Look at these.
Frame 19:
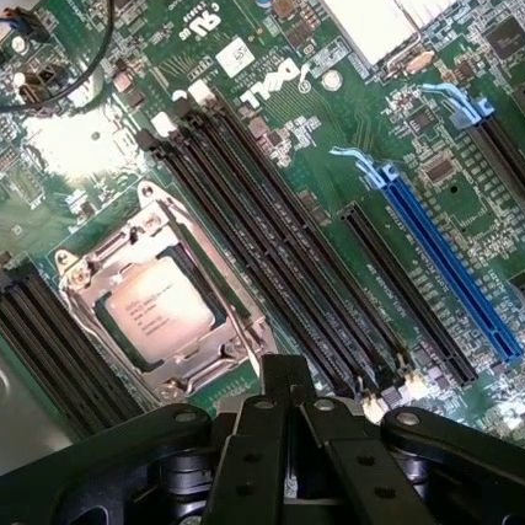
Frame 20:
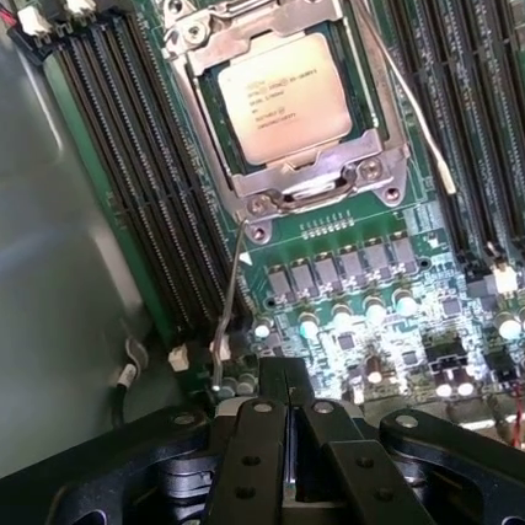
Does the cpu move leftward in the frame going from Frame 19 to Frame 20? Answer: no
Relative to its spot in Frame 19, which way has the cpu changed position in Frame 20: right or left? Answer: right
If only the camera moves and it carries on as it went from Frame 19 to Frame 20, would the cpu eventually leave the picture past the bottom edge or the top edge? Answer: the top edge
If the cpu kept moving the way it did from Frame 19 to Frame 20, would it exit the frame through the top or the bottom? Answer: the top
